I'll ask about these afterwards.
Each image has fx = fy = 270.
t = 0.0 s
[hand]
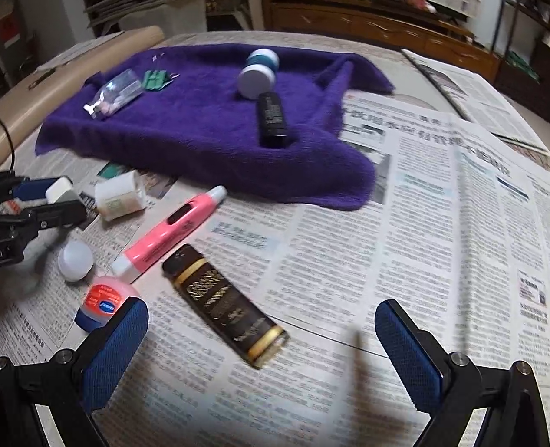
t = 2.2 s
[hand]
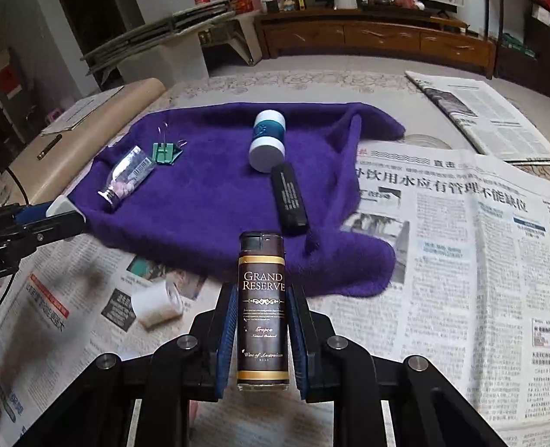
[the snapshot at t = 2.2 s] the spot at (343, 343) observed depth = 7.4 centimetres
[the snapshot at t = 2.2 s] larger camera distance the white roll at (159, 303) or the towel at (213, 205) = The towel
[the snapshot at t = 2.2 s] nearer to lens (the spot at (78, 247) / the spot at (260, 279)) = The spot at (260, 279)
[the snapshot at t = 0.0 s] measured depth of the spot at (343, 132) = 22.4 centimetres
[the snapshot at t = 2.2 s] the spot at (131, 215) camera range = 27.0 centimetres
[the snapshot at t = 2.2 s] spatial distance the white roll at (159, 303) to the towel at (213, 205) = 11.3 centimetres
